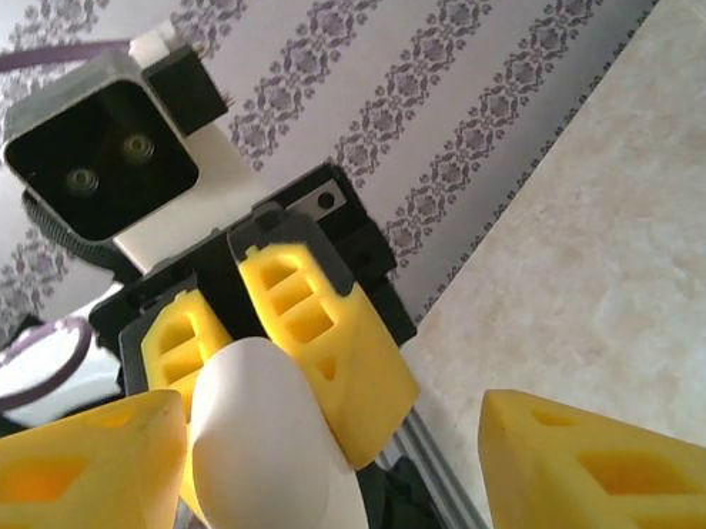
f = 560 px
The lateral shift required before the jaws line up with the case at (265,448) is 0.01 m left.
